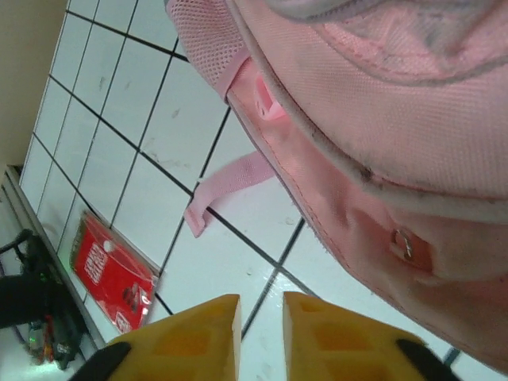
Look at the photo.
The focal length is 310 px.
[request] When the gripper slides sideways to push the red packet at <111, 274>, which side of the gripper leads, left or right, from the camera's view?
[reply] left
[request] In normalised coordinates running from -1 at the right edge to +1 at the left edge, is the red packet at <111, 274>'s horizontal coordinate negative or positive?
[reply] positive
